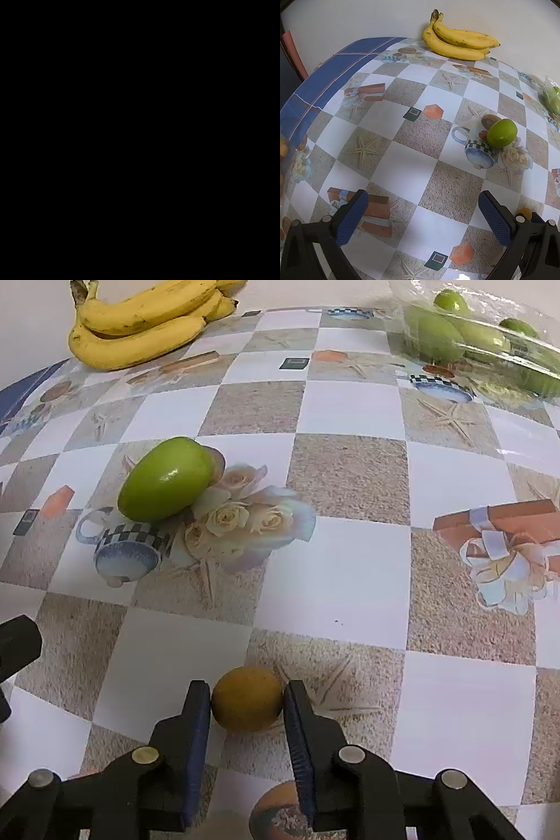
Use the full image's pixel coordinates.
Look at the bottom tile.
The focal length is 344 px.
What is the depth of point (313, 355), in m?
0.23
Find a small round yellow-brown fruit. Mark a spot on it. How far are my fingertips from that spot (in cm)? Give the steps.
Where the fingertips would meet: at (245, 697), depth ≈ 12.9 cm
Small round yellow-brown fruit: at (248, 699), depth ≈ 11.5 cm
Ahead = object depth − fingertip depth = 11.5 − 12.9 = -1.4 cm
Right of the fingertips ≈ 0.1 cm
Down from the fingertips ≈ -0.3 cm
Straight-line distance = √(ahead² + right² + down²) = √((-1.4)² + 0.1² + (-0.3)²) = 1.4 cm
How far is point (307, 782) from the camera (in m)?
0.07
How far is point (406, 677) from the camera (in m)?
0.12
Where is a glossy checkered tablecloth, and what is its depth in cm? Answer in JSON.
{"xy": [351, 576], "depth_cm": 14.7}
